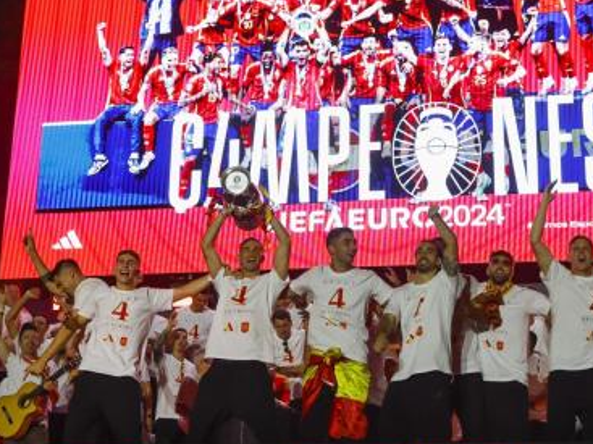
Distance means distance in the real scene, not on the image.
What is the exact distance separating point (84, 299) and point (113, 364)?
0.58 m

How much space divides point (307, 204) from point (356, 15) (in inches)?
82.5

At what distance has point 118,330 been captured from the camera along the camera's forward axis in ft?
25.3

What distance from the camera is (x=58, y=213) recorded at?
42.0 ft

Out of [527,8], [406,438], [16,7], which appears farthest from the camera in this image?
[16,7]

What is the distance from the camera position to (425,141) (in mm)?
11842

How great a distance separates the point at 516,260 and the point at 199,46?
13.9ft

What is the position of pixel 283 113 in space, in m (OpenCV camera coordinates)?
(-0.14, -1.16, 12.35)

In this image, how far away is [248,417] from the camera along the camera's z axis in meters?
7.33

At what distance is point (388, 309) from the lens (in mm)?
8001

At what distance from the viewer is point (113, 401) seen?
752 cm

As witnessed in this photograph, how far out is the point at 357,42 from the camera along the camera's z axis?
40.0ft

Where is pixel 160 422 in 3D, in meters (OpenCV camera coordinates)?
(-1.14, 1.68, 9.70)

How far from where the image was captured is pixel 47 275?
865 centimetres

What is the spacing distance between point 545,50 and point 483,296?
15.3 feet

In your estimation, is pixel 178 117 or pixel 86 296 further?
pixel 178 117

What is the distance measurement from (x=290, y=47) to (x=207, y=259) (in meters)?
5.08

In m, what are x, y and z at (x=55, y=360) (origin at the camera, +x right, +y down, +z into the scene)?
(-2.12, 1.22, 10.23)

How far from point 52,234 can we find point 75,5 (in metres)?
2.71

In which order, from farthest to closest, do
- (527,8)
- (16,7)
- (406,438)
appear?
(16,7) → (527,8) → (406,438)

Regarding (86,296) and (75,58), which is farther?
(75,58)

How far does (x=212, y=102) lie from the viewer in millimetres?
12601

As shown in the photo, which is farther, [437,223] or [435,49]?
[435,49]
